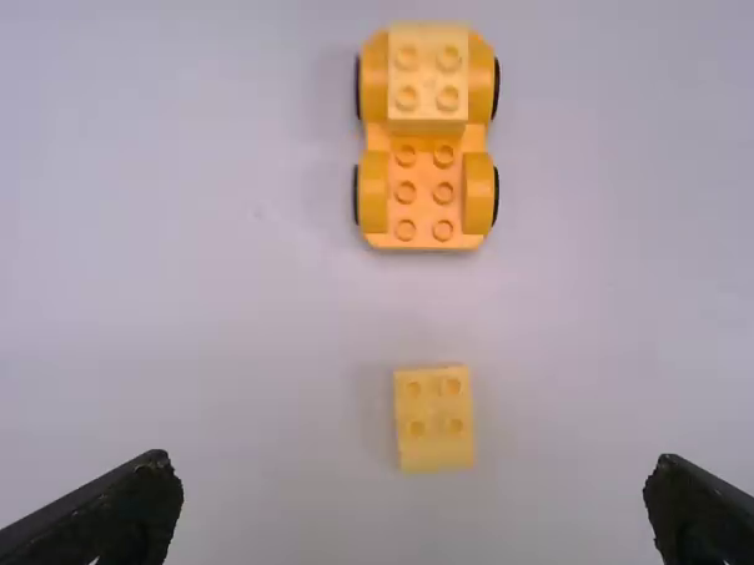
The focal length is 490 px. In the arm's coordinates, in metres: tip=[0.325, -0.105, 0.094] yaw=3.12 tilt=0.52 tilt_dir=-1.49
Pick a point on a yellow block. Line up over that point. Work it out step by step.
Yellow block: pixel (432, 395)
Where the gripper would land: (426, 403)
Offset right in the picture ~ 0.003 m
Offset up in the picture ~ 0.003 m
Picture right, in the arm's axes = (cos(yaw), sin(yaw)) = (cos(3.12), sin(3.12)) = (-1.000, 0.022)
Picture up, in the arm's axes = (-sin(yaw), cos(yaw)) = (-0.022, -1.000)
Move = offset right * picture right + offset up * picture up = 0.003 * (-1.000, 0.022) + 0.003 * (-0.022, -1.000) = (-0.003, -0.003) m
Target = tip + move = (0.325, -0.105) + (-0.003, -0.003) = (0.322, -0.108) m
Length of the move = sqrt((-0.003)**2 + (-0.003)**2) = 0.004 m
Already lined up (within 0.02 m)? 0.004 < 0.02, so yes
